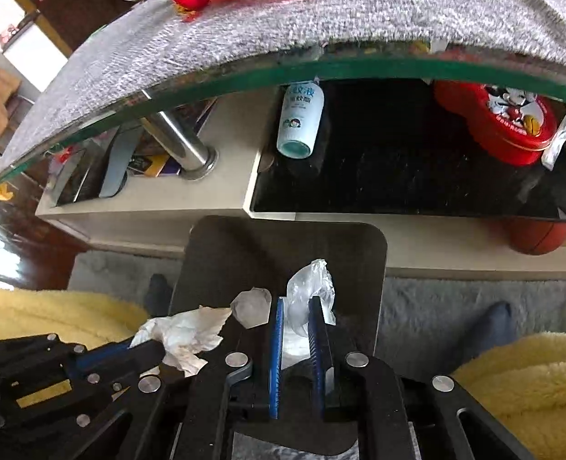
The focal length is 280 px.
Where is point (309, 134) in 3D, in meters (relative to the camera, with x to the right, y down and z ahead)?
(0.027, -0.096, 0.272)

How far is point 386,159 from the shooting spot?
267mm

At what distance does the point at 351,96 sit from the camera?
0.315 m

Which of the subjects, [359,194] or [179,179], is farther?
[179,179]

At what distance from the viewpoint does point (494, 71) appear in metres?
0.078

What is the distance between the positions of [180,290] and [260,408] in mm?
219

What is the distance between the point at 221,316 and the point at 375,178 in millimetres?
193

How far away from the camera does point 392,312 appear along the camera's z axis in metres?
0.399

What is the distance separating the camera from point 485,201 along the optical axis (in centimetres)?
22.0

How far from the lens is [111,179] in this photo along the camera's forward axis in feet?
1.191

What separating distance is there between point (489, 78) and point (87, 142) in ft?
2.072

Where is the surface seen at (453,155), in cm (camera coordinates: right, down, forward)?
(17.6, -7.9, 24.7)

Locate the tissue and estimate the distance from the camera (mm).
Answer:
(182, 334), 146 mm

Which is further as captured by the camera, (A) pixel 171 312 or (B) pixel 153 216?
(B) pixel 153 216

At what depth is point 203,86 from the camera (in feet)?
0.410

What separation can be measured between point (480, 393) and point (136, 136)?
1.780ft

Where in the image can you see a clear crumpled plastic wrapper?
[309,284]

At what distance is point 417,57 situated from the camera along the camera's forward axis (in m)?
0.089

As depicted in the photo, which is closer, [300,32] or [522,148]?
[300,32]
